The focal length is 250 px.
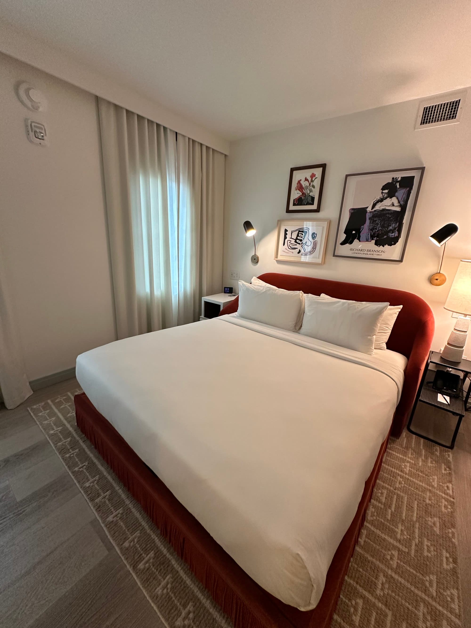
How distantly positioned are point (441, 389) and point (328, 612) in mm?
1831

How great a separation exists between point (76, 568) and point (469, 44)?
11.5 feet

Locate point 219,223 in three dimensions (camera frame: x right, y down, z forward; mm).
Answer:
(-227, -1270, 3498)

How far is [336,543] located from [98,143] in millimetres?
3152

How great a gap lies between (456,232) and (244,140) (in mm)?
2510

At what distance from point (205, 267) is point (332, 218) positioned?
168 centimetres

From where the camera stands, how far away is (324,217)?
105 inches

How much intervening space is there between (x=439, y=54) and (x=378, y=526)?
112 inches

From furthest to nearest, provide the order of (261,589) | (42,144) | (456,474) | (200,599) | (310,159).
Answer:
(310,159), (42,144), (456,474), (200,599), (261,589)

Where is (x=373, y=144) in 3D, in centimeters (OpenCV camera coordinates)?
(127, -156, 229)

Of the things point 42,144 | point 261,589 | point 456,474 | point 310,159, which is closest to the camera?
point 261,589

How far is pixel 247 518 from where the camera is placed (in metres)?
0.80

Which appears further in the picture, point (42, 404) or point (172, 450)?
point (42, 404)

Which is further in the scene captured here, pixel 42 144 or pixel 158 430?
pixel 42 144

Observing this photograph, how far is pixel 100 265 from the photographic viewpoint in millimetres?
2484

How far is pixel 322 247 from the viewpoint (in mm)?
2691

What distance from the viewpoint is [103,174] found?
233 cm

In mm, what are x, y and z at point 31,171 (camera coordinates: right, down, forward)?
(-1597, -1121, 1948)

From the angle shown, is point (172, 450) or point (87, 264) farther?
point (87, 264)

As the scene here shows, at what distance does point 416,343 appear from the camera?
2.03 metres

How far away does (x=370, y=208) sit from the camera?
2.37 metres

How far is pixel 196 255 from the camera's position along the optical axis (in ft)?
10.9

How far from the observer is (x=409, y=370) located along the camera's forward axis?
1848 mm
